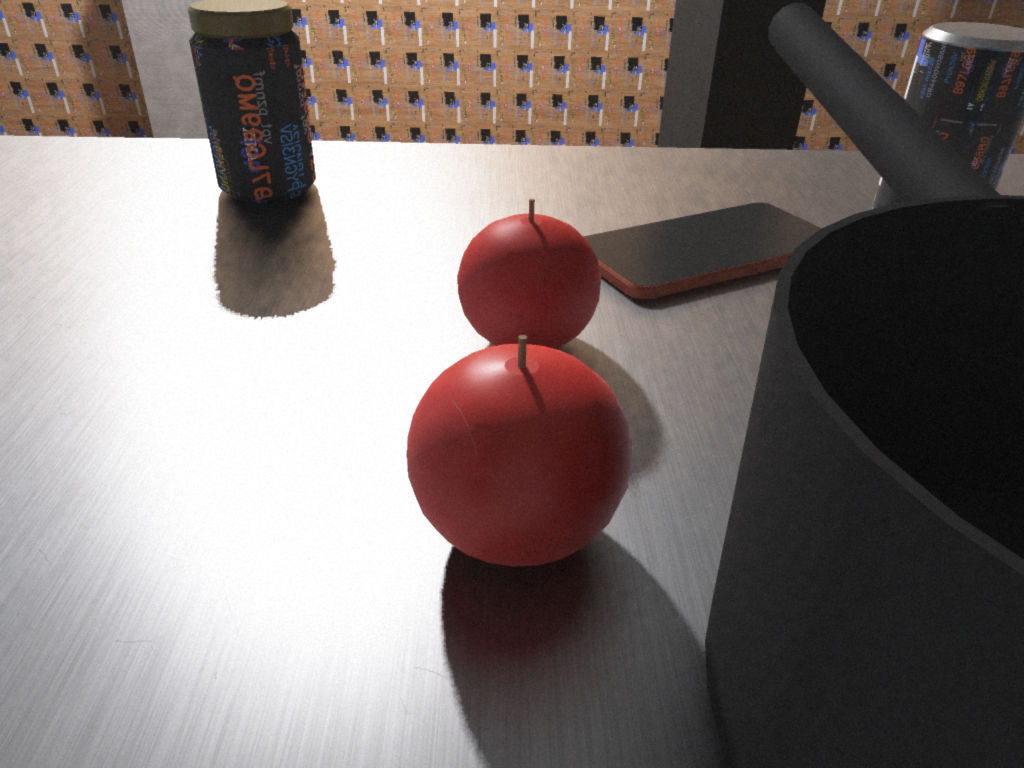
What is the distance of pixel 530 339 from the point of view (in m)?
0.346

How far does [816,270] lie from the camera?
0.211 meters

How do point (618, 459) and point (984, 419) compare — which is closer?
point (618, 459)

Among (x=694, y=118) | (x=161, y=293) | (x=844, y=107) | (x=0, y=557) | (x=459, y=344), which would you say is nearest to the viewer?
(x=0, y=557)

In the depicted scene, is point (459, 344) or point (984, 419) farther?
point (459, 344)

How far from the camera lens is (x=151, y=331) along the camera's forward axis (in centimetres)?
38.3

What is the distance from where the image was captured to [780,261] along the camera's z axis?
454 mm

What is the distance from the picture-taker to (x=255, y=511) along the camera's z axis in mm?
279

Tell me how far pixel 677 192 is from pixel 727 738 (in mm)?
431

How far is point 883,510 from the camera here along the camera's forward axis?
5.05 inches

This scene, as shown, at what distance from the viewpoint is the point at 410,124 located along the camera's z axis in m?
3.309

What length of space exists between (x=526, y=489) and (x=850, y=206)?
43.0 cm

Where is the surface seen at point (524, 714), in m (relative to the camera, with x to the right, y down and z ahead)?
(0.003, 0.092, 0.215)

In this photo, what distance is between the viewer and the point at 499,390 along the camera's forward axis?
0.750 ft

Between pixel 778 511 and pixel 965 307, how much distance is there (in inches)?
5.48

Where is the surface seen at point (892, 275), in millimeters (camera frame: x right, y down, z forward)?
(117, -33, 239)

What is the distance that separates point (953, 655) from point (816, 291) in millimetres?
119
